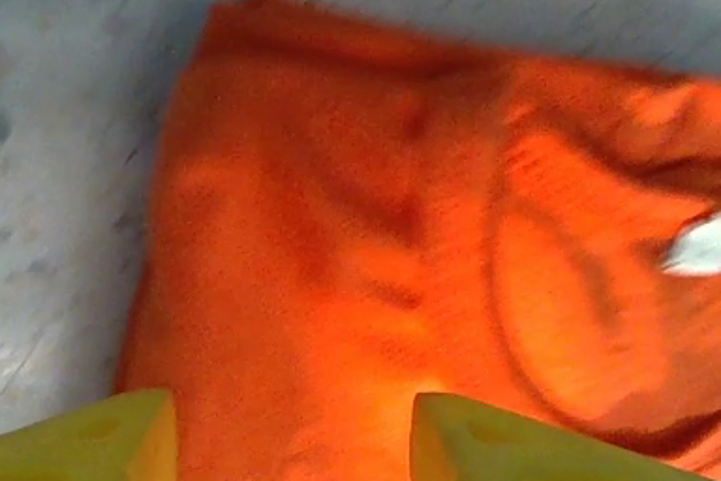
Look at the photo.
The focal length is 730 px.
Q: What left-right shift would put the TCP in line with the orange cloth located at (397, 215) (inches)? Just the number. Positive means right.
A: 0.7
